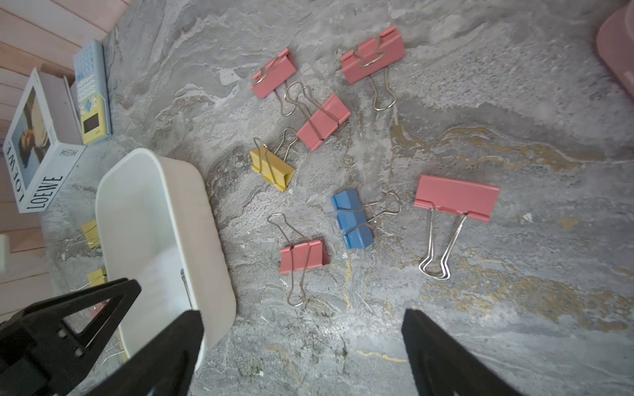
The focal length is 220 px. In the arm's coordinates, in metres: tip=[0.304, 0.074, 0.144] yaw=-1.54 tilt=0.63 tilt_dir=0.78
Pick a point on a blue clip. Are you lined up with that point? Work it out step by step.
Blue clip: pixel (346, 204)
Spot straight below the gripper: (367, 249)
Error right in the picture ≈ -0.015 m
Error up in the picture ≈ 0.041 m
Picture right, in the arm's axes = (cos(yaw), sin(yaw)) = (cos(-1.54), sin(-1.54)) = (0.031, -1.000)
Picture up, in the arm's axes = (-sin(yaw), cos(yaw)) = (1.000, 0.031)
Move = error right × picture right + error up × picture up = -0.015 × (0.031, -1.000) + 0.041 × (1.000, 0.031) = (0.041, 0.016) m
Target = tip + move = (0.304, 0.074) + (0.041, 0.016) = (0.345, 0.090) m
Length of the move = √(0.041² + 0.016²) = 0.044 m
Lined up (within 0.02 m)? 0.044 ≥ 0.02, so no
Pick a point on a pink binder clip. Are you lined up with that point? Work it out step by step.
Pink binder clip: pixel (456, 197)
Spot straight below the gripper: (367, 249)
Error right in the picture ≈ 0.071 m
Error up in the picture ≈ 0.049 m
Picture right, in the arm's axes = (cos(yaw), sin(yaw)) = (cos(-1.54), sin(-1.54)) = (0.031, -1.000)
Picture up, in the arm's axes = (-sin(yaw), cos(yaw)) = (1.000, 0.031)
Move = error right × picture right + error up × picture up = 0.071 × (0.031, -1.000) + 0.049 × (1.000, 0.031) = (0.051, -0.069) m
Target = tip + move = (0.304, 0.074) + (0.051, -0.069) = (0.355, 0.005) m
Length of the move = √(0.051² + (-0.069)²) = 0.086 m
Lined up (within 0.02 m)? 0.086 ≥ 0.02, so no
